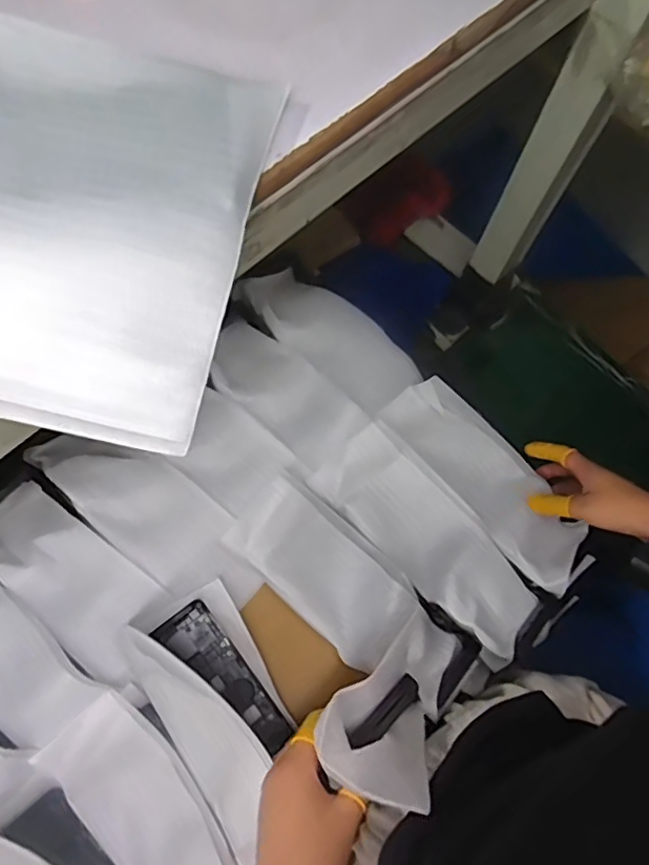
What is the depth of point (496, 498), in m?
0.573
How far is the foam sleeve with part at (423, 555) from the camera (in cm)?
56.7
